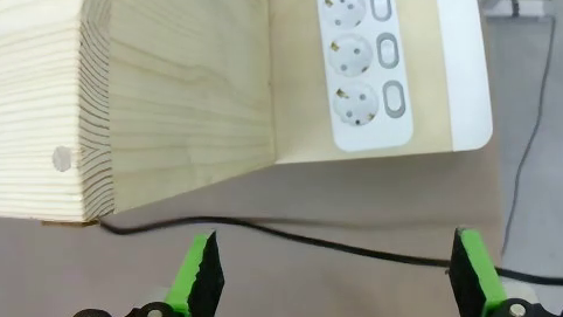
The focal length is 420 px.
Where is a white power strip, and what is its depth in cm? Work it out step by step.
Position in the image: (361, 52)
Endpoints: (324, 55), (401, 46)
Apparent size = √((401 − 324)² + (55 − 46)²) = 78 px
True size ≈ 6.8 cm
Depth = focal length × true size / apparent size = 420 × 6.8 / 78 = 36.6 cm
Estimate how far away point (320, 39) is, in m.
0.403
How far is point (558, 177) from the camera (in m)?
1.295
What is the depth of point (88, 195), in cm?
11.5
